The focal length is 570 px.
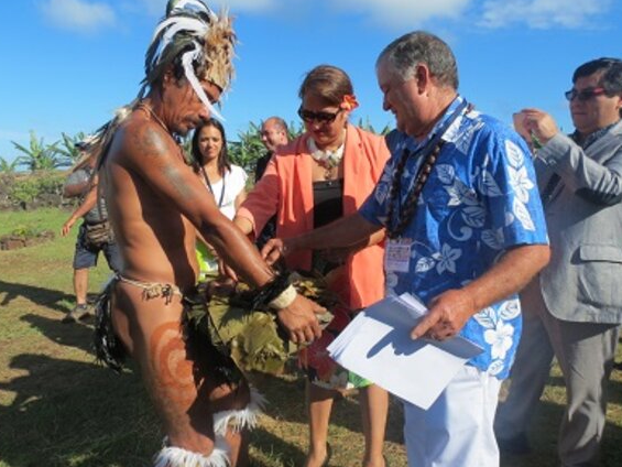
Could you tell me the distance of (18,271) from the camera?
10069mm

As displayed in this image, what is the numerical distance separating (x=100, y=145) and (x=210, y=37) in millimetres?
713

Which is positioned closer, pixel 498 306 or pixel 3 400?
pixel 498 306

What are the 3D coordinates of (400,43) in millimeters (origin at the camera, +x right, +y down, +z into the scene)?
(313, -668, 1996)

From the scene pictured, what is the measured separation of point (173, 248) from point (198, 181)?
41cm

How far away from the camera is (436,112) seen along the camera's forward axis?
2.06 m

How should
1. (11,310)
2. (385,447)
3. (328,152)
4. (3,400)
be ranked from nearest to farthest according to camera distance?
(328,152) < (385,447) < (3,400) < (11,310)

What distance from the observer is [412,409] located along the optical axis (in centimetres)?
220

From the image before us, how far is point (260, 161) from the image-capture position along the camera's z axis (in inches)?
224

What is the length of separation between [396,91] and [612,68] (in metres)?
1.65

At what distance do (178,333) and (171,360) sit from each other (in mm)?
121

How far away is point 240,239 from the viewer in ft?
7.47

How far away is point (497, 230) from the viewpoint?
6.15ft

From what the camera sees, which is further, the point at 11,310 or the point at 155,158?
the point at 11,310

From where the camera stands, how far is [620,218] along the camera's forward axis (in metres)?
3.04

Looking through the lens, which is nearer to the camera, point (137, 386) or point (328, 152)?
point (328, 152)

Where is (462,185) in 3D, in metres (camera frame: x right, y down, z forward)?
(0.52, -0.16, 1.94)

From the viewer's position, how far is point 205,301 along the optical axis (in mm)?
2504

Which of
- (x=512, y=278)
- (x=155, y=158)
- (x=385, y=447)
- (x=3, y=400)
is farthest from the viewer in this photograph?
(x=3, y=400)

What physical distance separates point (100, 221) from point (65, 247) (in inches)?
259

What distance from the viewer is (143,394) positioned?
4694 mm

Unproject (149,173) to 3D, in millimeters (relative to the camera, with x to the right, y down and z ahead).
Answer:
(-639, -237, 2216)

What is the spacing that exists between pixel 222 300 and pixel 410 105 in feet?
3.77
